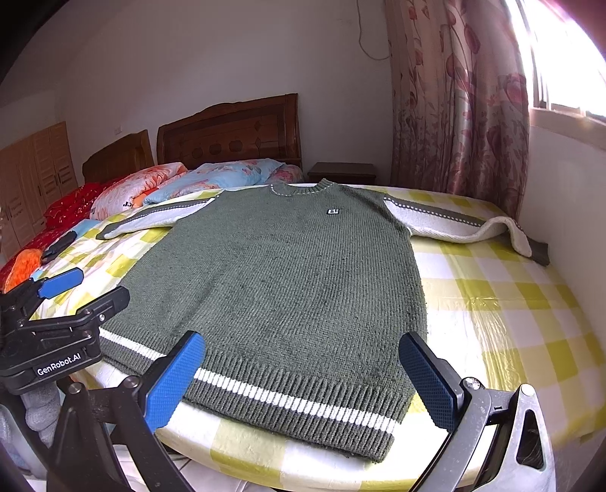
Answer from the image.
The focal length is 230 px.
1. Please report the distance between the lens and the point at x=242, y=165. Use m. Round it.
about 1.27 metres
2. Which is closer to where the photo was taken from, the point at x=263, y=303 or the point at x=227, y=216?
the point at x=263, y=303
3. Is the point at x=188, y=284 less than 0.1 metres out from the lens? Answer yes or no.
no
